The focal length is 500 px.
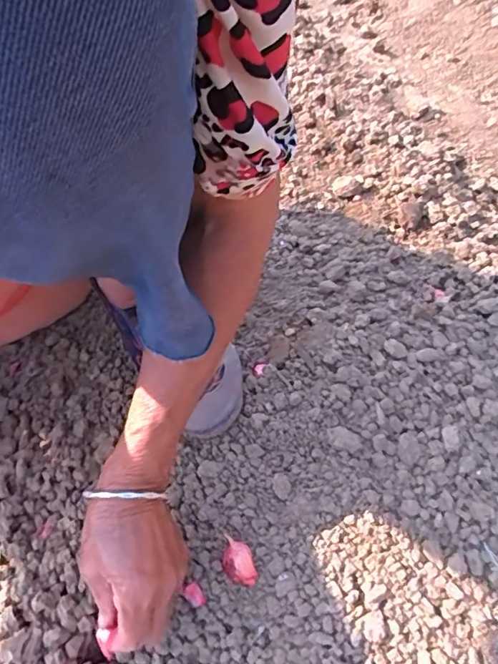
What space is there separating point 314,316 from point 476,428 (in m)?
0.191

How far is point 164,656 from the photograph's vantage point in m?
0.387

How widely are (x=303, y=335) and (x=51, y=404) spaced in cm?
26.3

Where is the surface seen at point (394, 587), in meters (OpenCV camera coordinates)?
(0.116, 0.204, 0.402)

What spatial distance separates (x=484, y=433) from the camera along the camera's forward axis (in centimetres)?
47.0

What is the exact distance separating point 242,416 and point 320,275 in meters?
0.198

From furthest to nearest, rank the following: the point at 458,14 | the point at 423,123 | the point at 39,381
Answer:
the point at 458,14 → the point at 423,123 → the point at 39,381

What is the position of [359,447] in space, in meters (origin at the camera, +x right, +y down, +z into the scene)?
(0.101, 0.106, 0.463)

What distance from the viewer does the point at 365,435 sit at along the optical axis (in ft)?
1.542

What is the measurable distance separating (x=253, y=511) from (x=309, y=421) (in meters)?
0.094

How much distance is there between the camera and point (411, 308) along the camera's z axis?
0.541 m

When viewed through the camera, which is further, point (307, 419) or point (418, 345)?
point (418, 345)

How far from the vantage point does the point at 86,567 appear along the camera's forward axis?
0.358 metres

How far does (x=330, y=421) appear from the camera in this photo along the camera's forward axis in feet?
1.542

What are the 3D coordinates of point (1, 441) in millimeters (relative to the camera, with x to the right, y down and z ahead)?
(-237, 105, 482)

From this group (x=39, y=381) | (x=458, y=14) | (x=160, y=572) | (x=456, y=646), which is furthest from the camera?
(x=458, y=14)

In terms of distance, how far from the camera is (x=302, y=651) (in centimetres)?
38.5

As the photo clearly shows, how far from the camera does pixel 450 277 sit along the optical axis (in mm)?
566

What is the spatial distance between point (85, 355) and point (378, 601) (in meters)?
0.354

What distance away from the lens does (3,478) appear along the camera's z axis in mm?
457

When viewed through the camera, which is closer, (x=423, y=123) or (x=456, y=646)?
(x=456, y=646)

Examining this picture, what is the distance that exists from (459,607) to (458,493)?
0.299 ft

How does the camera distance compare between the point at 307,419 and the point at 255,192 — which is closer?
the point at 255,192
